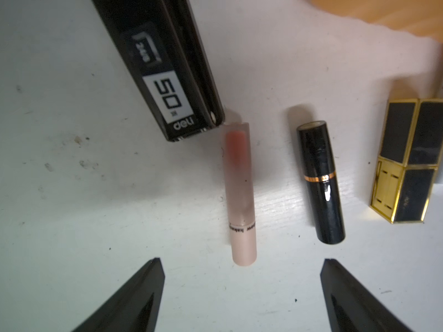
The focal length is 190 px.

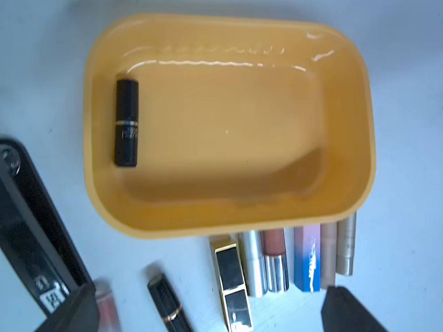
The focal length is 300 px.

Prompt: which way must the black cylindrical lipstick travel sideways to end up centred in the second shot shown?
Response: right

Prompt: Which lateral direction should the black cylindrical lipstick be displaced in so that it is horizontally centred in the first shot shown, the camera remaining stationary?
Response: left

